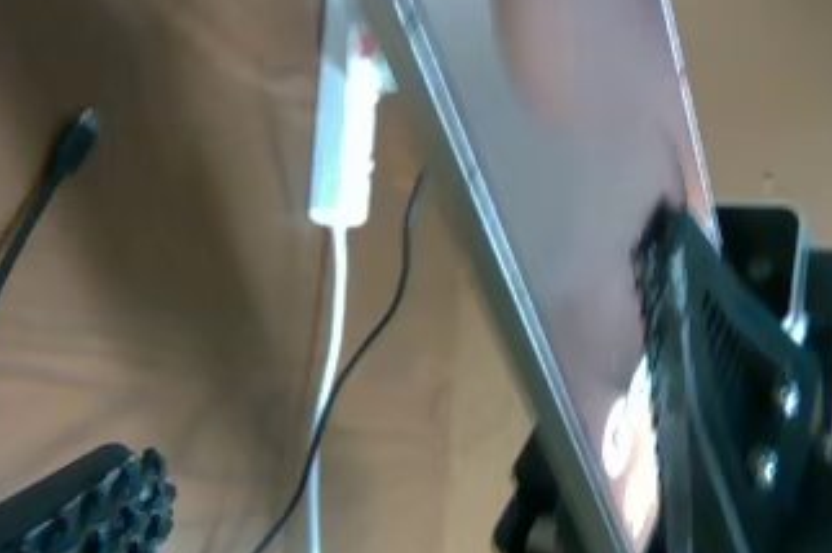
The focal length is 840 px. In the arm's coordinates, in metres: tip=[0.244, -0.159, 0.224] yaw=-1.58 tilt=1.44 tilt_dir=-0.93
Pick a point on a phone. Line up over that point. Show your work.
Phone: pixel (538, 40)
Spot straight below the gripper: left of the picture
Gap right in the picture ≈ 0.030 m
Gap up in the picture ≈ 0.066 m
Picture right, in the arm's axes = (cos(yaw), sin(yaw)) = (cos(-1.58), sin(-1.58)) = (-0.009, -1.000)
Picture up, in the arm's axes = (-sin(yaw), cos(yaw)) = (1.000, -0.009)
Move = gap right * picture right + gap up * picture up = 0.030 * (-0.009, -1.000) + 0.066 * (1.000, -0.009) = (0.066, -0.031) m
Target = tip + move = (0.244, -0.159) + (0.066, -0.031) = (0.310, -0.190) m
Distance to move = sqrt(0.066^2 + (-0.031)^2) = 0.073 m
Lined up before the move (within 0.02 m)? 0.073 >= 0.02, so no
